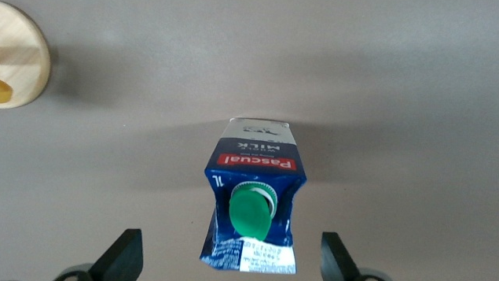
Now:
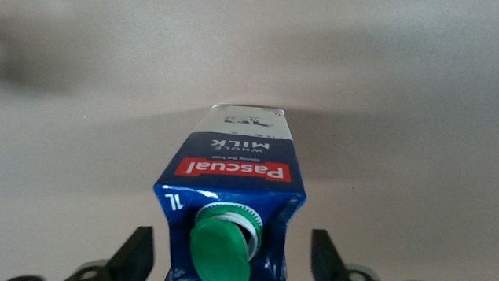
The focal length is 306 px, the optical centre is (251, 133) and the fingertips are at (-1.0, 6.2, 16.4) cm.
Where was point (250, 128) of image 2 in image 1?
[264, 136]
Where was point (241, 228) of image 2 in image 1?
[264, 197]
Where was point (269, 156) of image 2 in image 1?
[280, 154]
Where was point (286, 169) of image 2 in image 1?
[293, 162]
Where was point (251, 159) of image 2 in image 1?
[268, 155]
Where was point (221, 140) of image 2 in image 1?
[244, 143]
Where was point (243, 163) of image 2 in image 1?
[263, 158]
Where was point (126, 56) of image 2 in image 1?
[161, 77]
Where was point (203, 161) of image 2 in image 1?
[235, 156]
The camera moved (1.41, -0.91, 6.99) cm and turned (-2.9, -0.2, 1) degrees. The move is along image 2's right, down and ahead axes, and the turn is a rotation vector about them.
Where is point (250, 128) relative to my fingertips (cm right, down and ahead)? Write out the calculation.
Same point in image 1: (264, 136)
Lens distortion: small
Corrected for the turn = (264, 136) rotated by (2.9, 0.2, -1) degrees = (265, 120)
Disparity in x = 265 - 250 = 15 px
Pixels from centre = 265 - 251 = 14 px
Depth = (focal length * move right - pixels from centre * move ahead) / disparity = (306 * 1.41 - 14 * 6.99) / 15 = (431.46 - 97.86) / 15 = 333.6 / 15 = 22.2 cm
Right of the camera = (x - centre x) * depth / focal length = (250 - 251) * 22.2 / 306 = -0.1 cm
Down from the camera = (y - centre y) * depth / focal length = (128 - 133) * 22.2 / 306 = -0.4 cm
From the fingertips = (right, down, depth) - fingertips = (-0.1, -0.4, 22.2) - (-1.0, 6.2, 16.4) = (0.9, -6.6, 5.8) cm
Between the fingers? no
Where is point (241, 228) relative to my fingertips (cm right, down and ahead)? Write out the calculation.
Same point in image 1: (264, 197)
Lens distortion: small
Corrected for the turn = (264, 197) rotated by (2.9, 0.2, -1) degrees = (266, 181)
Disparity in y = 181 - 228 = -47 px
Pixels from centre = 181 - 133 = 48 px
Depth = (focal length * move down - pixels from centre * move ahead) / disparity = (306 * (-0.91) - 48 * 6.99) / (-47) = (-278.46 - 335.52) / (-47) = -613.98 / (-47) = 13.1 cm
Right of the camera = (x - centre x) * depth / focal length = (241 - 251) * 13.1 / 306 = -0.4 cm
Down from the camera = (y - centre y) * depth / focal length = (228 - 133) * 13.1 / 306 = 4.1 cm
From the fingertips = (right, down, depth) - fingertips = (-0.4, 4.1, 13.1) - (-1.0, 6.2, 16.4) = (0.6, -2.1, -3.3) cm
Between the fingers? no
